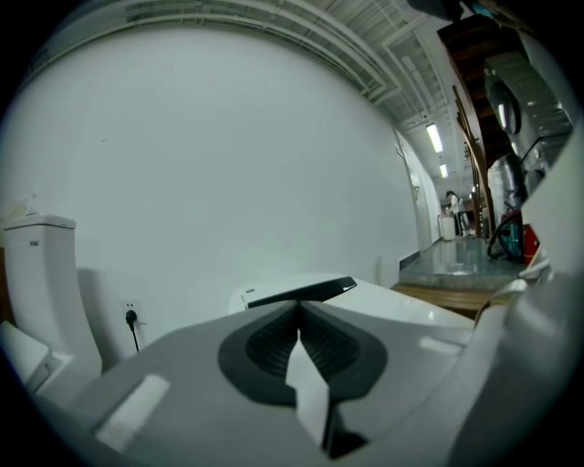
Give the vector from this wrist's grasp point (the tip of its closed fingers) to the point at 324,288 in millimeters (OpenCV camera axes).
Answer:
(65, 86, 215)

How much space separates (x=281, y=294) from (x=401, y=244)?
4.457 ft

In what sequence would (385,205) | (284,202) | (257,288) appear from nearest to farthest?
(257,288)
(284,202)
(385,205)

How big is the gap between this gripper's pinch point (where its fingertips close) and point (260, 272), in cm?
39.0

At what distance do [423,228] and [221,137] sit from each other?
275.7 centimetres

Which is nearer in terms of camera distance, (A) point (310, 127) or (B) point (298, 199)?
(B) point (298, 199)

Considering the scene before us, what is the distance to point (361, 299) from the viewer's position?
291mm

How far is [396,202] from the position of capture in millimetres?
1160

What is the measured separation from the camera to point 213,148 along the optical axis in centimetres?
41.9

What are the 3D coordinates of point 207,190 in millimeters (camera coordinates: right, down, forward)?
(-293, -143, 405)

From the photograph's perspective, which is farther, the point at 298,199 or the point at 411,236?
the point at 411,236

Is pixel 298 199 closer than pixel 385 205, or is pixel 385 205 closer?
pixel 298 199

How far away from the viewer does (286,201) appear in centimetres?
55.0

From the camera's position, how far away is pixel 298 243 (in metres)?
0.558

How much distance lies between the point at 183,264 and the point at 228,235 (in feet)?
0.556

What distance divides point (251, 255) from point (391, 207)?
123.7 cm

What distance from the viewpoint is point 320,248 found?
0.613 meters

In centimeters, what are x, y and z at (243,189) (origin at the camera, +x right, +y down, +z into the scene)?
(-18.7, -15.7, 46.6)

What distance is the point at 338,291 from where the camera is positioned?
331 mm

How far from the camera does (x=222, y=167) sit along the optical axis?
43.3 centimetres

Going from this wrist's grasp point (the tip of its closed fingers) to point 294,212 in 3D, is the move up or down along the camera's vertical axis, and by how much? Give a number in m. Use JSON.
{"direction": "up", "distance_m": 0.135}

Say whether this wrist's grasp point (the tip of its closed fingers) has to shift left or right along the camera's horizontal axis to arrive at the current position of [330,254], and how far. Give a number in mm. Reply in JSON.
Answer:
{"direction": "right", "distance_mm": 162}

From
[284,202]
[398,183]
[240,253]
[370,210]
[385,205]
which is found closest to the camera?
[240,253]

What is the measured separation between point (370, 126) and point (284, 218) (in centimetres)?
149.3

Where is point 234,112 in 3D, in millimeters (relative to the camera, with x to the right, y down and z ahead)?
(-268, -537, 468)

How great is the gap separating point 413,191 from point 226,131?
2398mm

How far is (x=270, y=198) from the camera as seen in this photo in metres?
0.515
